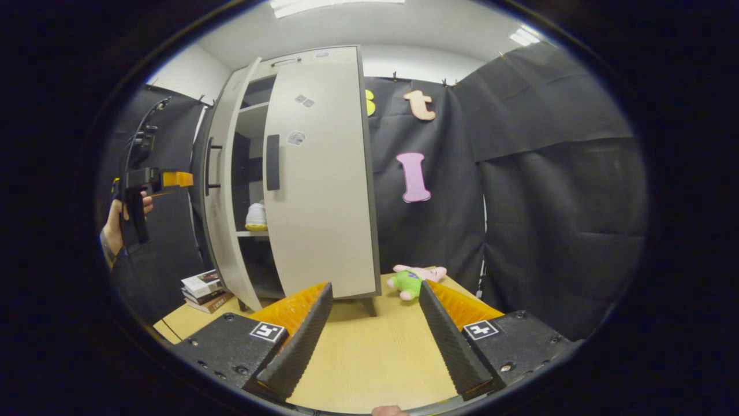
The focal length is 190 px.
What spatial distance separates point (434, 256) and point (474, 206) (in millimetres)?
420

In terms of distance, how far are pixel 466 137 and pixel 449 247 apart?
78.8 centimetres

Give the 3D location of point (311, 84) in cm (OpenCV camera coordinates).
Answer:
(-16.5, -40.4, 37.7)

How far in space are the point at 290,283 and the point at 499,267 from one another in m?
1.130

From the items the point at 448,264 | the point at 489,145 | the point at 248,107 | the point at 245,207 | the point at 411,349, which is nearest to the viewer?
the point at 411,349

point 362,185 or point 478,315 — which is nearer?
point 478,315

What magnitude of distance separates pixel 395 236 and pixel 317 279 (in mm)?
611

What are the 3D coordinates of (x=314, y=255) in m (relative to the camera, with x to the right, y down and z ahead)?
(-0.139, 0.120, 0.429)

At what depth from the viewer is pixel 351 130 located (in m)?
0.422

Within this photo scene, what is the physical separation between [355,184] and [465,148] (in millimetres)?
907

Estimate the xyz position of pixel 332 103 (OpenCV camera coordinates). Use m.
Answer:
(-0.100, -0.326, 0.400)

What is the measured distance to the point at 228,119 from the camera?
1.046ft

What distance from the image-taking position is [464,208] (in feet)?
3.286

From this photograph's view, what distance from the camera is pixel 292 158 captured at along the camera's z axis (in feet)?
1.285

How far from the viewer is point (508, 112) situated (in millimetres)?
629

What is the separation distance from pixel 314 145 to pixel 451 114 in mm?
1046

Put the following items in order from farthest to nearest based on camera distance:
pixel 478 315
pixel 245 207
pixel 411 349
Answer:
pixel 245 207 > pixel 411 349 > pixel 478 315

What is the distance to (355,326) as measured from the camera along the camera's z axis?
1.491 ft

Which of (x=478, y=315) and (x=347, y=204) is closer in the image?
(x=478, y=315)

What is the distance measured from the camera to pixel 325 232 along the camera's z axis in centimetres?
43.1

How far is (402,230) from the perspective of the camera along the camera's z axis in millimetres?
984

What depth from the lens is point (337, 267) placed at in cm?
44.7

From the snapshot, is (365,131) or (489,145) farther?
(489,145)
